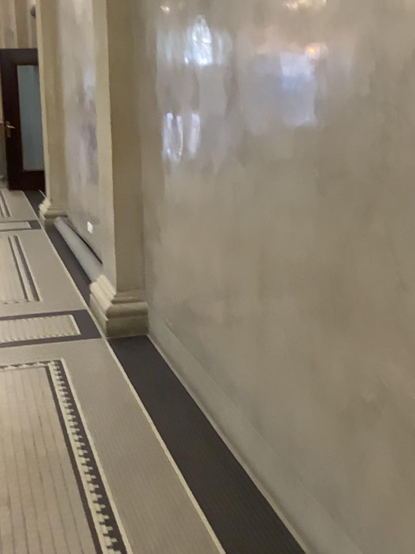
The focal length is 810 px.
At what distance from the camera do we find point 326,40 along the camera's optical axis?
2323 millimetres

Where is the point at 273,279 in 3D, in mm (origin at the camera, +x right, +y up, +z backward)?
(237, -7, -2911)

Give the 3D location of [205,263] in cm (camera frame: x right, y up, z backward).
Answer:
(-1, 6, -372)

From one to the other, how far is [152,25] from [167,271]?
1.38 meters

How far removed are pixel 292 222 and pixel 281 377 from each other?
0.59 metres

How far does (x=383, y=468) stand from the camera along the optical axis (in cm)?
222

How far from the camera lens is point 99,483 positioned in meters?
3.23

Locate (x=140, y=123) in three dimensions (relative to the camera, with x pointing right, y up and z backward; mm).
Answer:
(-405, 935, -4856)

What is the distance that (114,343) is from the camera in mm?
4958

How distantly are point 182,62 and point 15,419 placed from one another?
1.87m

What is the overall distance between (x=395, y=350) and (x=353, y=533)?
657 millimetres

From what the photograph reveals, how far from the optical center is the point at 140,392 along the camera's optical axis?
418 centimetres

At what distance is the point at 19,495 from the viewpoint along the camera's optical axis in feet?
10.3

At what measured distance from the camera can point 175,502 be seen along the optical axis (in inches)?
122

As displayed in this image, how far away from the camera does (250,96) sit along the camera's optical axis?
2971 millimetres

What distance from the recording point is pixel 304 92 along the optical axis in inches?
98.9
